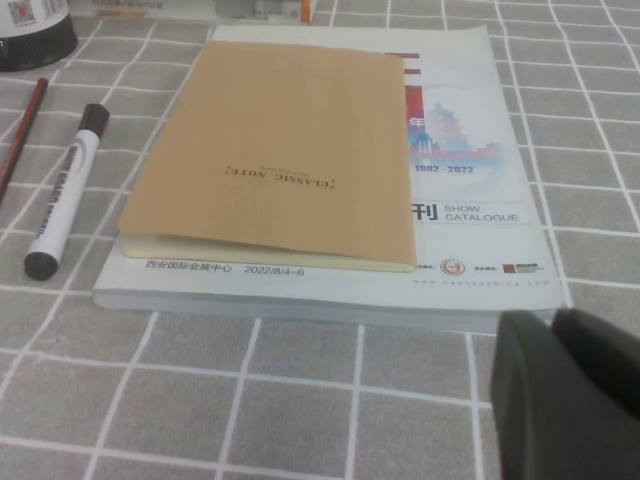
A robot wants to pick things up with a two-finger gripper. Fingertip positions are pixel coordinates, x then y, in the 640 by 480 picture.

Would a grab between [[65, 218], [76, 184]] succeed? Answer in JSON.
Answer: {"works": false, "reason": "too_narrow"}

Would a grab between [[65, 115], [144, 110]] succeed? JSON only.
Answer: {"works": false, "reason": "slips"}

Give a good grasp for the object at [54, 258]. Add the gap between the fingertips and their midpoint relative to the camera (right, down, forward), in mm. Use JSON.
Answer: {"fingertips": [[46, 185], [108, 183]], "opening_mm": 34, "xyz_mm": [-132, -35, 344]}

